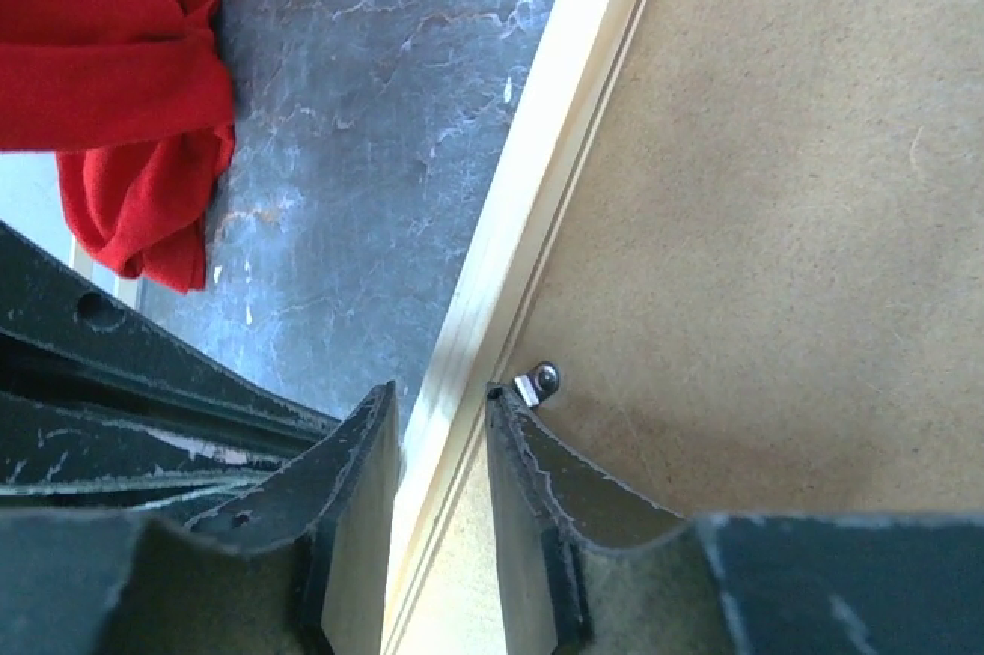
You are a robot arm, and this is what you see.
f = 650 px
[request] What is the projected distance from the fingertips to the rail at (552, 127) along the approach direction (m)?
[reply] 0.034 m
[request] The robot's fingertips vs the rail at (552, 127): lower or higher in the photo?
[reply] lower
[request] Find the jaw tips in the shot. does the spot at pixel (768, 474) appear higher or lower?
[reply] lower
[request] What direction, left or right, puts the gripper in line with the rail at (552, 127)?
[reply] right
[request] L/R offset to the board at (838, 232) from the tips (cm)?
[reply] right 6.1 cm
